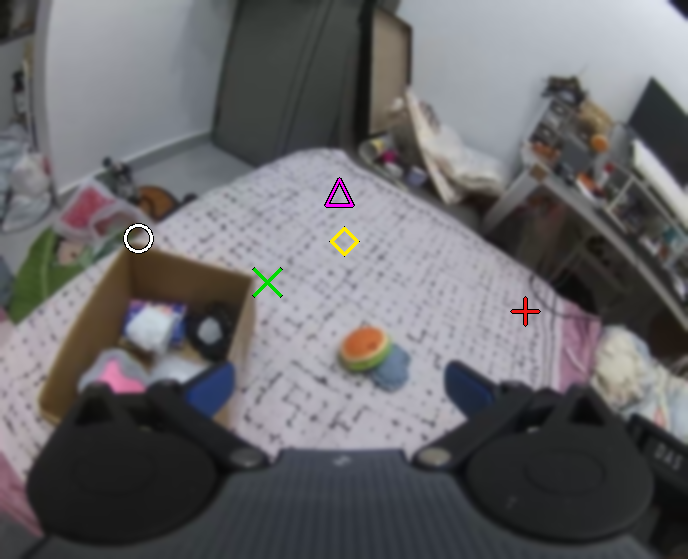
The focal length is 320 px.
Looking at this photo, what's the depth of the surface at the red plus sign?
~55.1 cm

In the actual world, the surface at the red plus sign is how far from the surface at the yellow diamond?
~37.5 cm

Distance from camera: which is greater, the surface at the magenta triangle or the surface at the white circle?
the surface at the magenta triangle

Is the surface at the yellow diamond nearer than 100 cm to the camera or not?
yes

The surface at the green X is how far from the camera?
~43.4 cm

